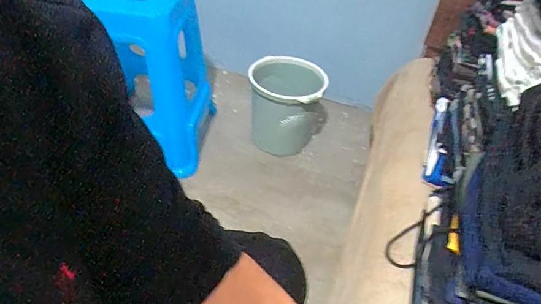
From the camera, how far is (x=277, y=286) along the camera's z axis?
390 millimetres

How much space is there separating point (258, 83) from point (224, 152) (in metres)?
0.327

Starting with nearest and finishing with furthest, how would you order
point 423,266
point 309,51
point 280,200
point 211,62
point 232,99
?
point 423,266 < point 280,200 < point 309,51 < point 232,99 < point 211,62

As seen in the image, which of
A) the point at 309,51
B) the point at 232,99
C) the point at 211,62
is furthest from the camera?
the point at 211,62

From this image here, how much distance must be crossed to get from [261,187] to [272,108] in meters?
0.259

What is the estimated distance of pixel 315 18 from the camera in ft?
3.819

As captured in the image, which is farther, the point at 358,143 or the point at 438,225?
the point at 358,143

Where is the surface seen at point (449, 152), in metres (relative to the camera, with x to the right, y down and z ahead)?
(0.329, 0.002, 0.714)

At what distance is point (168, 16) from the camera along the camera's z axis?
1163 mm

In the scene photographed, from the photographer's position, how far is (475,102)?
0.705 m

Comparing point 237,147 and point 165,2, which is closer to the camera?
point 165,2

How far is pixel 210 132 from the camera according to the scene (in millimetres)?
1444

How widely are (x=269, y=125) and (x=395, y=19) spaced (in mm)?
530

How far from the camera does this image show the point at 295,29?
1306 millimetres

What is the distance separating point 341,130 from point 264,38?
1.515 ft

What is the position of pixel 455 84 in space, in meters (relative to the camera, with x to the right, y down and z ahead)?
(0.410, -0.150, 0.862)

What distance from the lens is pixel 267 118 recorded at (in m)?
1.255

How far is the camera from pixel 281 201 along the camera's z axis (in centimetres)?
120.2

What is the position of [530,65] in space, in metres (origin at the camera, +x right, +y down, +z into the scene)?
(0.375, -0.124, 0.559)

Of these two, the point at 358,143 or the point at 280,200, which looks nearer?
the point at 280,200

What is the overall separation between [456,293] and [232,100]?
48.91 inches

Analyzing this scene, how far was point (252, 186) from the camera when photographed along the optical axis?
1278mm

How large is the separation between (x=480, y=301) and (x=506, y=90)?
0.329 m
